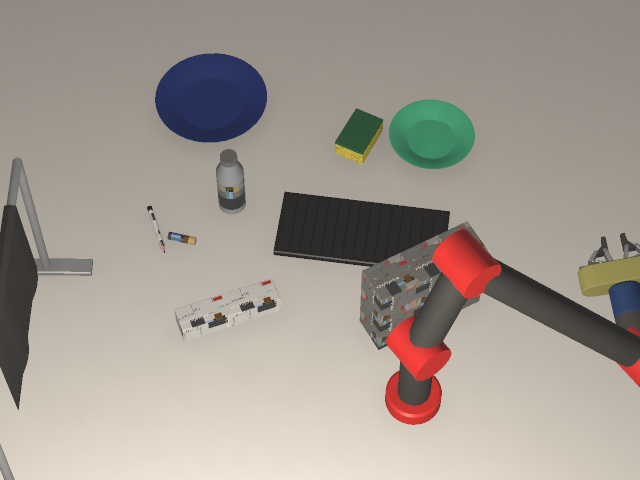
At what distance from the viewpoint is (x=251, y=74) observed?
2997 mm

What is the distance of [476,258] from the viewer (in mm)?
2334

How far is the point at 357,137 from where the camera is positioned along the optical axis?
289.7cm

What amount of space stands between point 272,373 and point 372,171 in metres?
0.452

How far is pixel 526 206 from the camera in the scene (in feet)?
9.388

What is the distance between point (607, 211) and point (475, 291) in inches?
23.04

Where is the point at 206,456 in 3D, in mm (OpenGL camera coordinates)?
(-186, -355, -2599)

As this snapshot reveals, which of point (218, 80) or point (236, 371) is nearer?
point (236, 371)

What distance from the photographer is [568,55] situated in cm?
304.7

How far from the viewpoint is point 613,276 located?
262.4 cm

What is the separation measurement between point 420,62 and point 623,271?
2.129 ft

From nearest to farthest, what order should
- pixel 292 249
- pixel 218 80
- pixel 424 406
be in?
pixel 424 406
pixel 292 249
pixel 218 80

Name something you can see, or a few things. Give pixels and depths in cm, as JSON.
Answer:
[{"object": "plate", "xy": [431, 134], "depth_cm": 294.2}]

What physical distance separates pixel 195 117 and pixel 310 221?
1.060ft

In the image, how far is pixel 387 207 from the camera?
284.0 centimetres

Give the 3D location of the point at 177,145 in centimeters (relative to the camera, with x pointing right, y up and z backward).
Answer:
(-26.4, 17.5, -293.3)

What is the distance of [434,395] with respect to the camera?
2.620 meters

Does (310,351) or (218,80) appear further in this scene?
(218,80)
